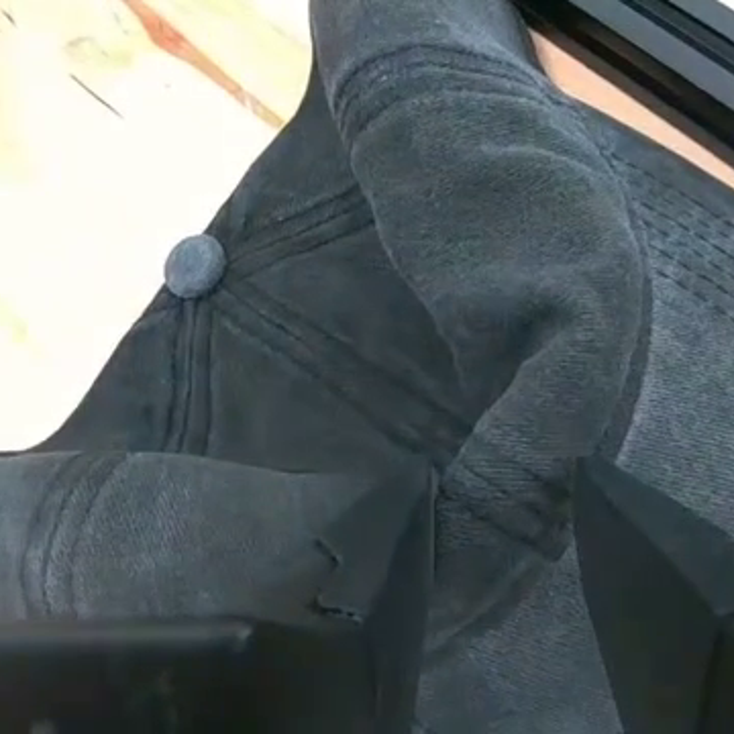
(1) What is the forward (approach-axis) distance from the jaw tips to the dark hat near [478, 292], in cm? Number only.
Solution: 2.0
